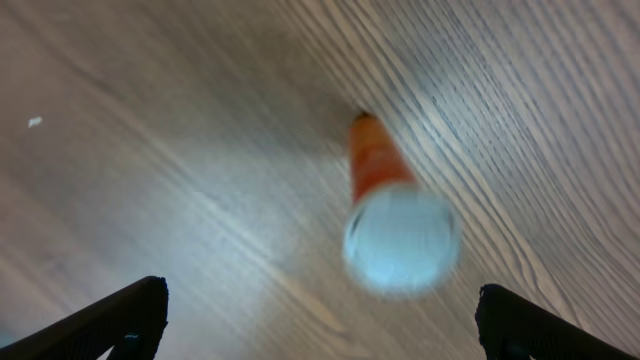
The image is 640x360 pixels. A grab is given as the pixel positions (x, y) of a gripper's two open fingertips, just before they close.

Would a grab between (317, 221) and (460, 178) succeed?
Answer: Yes

